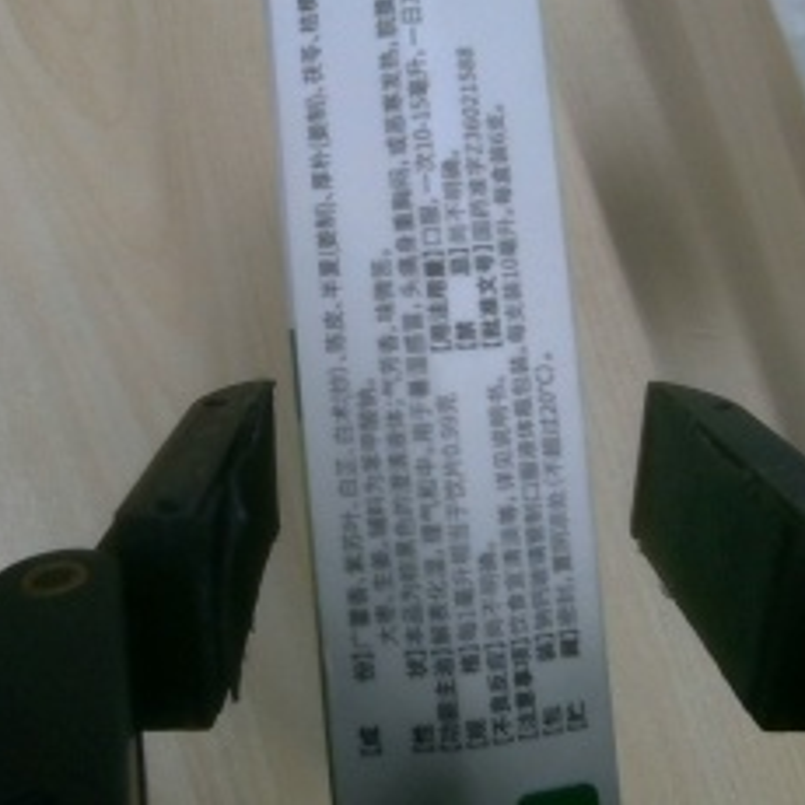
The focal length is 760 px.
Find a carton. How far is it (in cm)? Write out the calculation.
Location: (435, 229)
Endpoints: (297, 397), (580, 372)
Span in pixels = sqrt((580 - 297)**2 + (397 - 372)**2) = 284 px
Physical span ~ 2.7 cm
Depth = focal length * physical span / span in pixels = 760 * 2.7 / 284 = 7.2 cm
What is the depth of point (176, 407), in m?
0.164
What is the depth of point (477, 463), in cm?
7.2
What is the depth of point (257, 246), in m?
0.166
